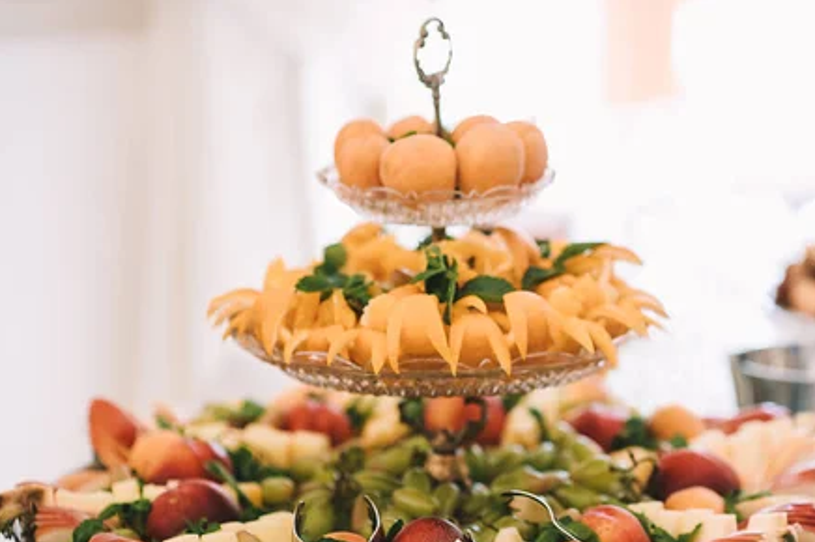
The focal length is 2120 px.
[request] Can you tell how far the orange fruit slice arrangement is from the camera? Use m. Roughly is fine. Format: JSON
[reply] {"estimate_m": 1.6}
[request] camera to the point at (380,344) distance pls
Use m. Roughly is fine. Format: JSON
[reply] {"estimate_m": 1.5}
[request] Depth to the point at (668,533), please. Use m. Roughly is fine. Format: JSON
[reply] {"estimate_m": 1.6}
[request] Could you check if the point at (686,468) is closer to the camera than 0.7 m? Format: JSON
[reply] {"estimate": false}
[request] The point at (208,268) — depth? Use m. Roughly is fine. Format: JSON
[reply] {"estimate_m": 2.8}
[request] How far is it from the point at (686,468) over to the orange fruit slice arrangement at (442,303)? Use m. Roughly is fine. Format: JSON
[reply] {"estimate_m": 0.3}
